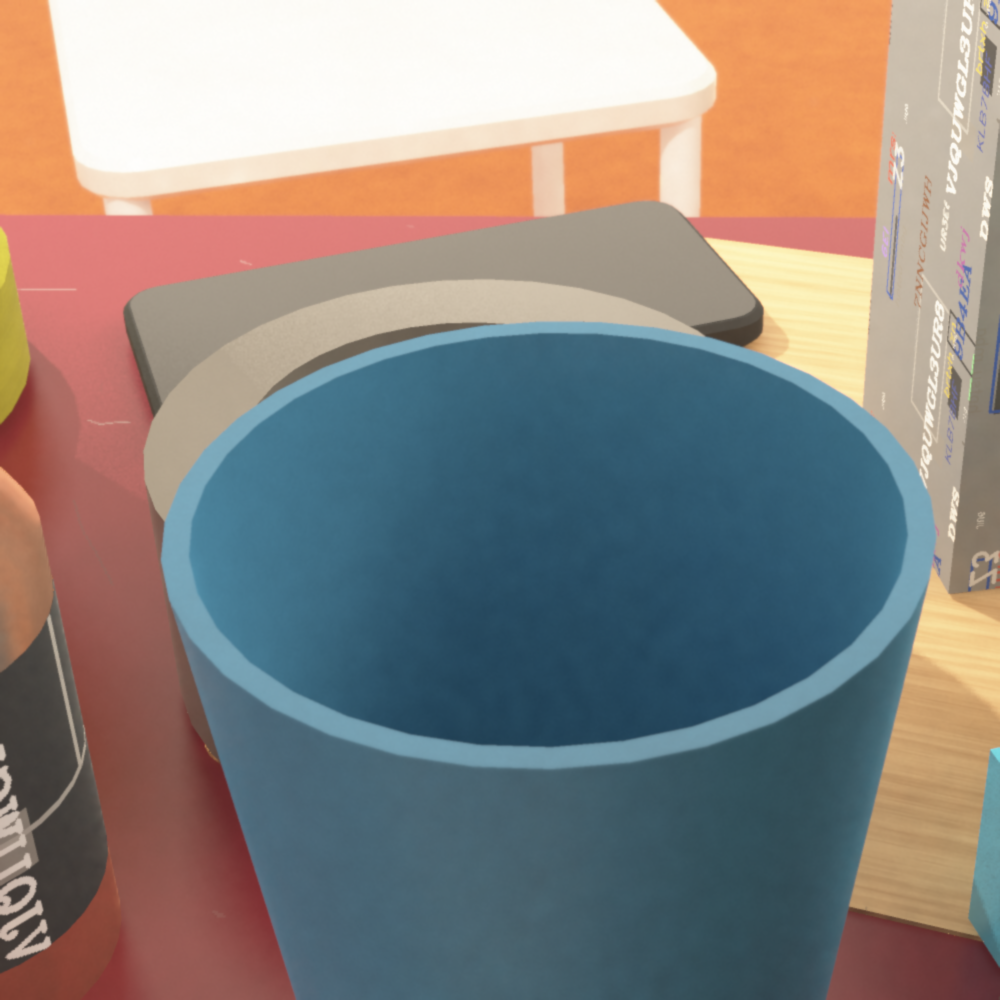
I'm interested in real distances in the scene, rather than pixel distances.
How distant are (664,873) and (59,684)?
12.4cm

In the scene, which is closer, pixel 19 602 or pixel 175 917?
pixel 19 602

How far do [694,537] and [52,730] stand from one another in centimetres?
10.0

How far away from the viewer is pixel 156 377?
453 mm

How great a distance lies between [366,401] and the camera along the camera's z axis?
0.249 metres

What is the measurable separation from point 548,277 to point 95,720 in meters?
0.173

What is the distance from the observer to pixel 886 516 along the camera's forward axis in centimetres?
22.5

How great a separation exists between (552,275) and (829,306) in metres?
0.068

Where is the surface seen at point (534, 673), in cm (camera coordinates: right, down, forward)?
(0.5, 2.4, 27.6)

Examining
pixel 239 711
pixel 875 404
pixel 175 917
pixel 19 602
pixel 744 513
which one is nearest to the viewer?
pixel 239 711

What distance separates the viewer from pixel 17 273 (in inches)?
20.40

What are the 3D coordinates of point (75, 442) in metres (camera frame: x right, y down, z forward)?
(-0.096, -0.013, 0.449)

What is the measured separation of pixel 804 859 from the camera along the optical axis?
209 mm

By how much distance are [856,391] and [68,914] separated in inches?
8.89

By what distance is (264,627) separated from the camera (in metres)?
0.243

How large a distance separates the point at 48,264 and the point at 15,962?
0.861 ft

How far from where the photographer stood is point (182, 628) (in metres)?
0.207

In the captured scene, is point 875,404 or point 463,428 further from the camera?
point 875,404

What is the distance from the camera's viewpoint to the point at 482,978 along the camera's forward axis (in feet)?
0.681

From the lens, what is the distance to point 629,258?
0.491m

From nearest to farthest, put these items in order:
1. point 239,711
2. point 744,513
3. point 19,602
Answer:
point 239,711
point 744,513
point 19,602

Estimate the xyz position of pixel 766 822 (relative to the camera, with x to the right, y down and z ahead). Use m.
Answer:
(0.027, 0.032, 0.199)

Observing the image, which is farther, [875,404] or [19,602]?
[875,404]
